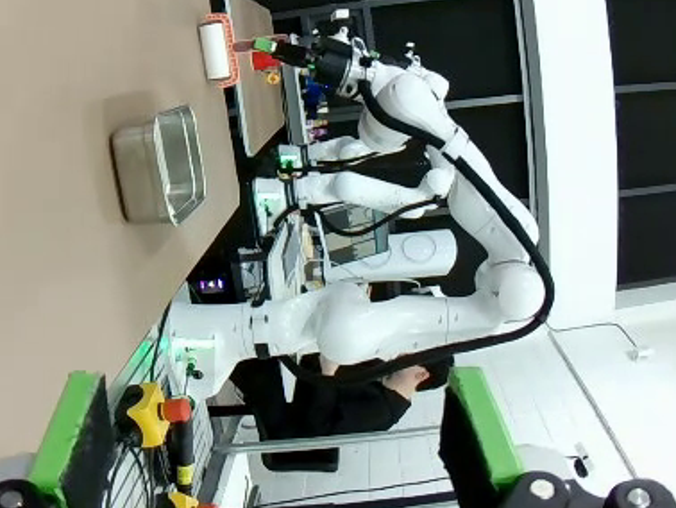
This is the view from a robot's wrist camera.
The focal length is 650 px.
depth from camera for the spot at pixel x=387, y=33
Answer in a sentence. The scene depth at the spot at pixel x=387, y=33 is 15.3 feet.
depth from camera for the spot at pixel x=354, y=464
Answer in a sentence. The scene depth at the spot at pixel x=354, y=464 is 11.9 feet.
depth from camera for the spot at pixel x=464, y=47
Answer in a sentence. The scene depth at the spot at pixel x=464, y=47 is 15.5 feet.
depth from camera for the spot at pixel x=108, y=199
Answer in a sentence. The scene depth at the spot at pixel x=108, y=199 is 2.1 feet.
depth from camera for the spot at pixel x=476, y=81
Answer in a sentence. The scene depth at the spot at pixel x=476, y=81 is 15.7 feet.
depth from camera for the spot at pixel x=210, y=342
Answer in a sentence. The scene depth at the spot at pixel x=210, y=342 is 3.9 feet.
